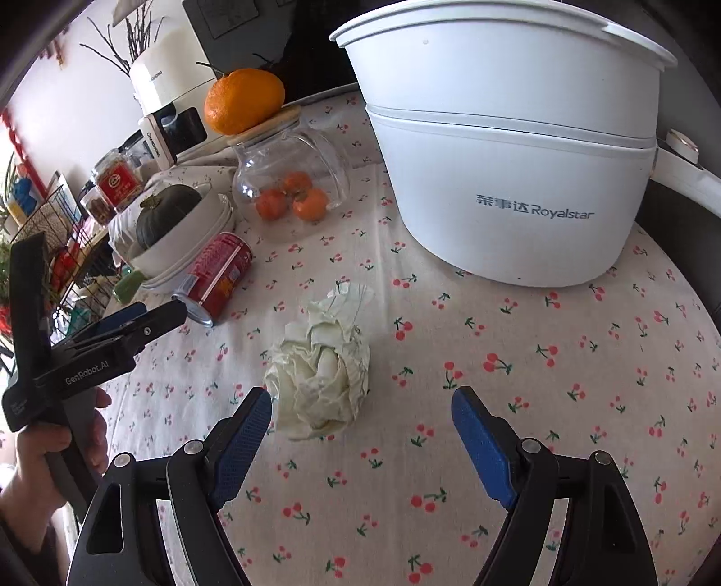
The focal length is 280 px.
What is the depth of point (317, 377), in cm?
13.0
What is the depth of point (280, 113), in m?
0.206
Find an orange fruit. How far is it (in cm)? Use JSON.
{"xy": [309, 208], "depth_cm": 27.7}
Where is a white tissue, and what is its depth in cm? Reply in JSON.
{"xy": [316, 375], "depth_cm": 13.1}
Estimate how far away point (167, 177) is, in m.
0.375
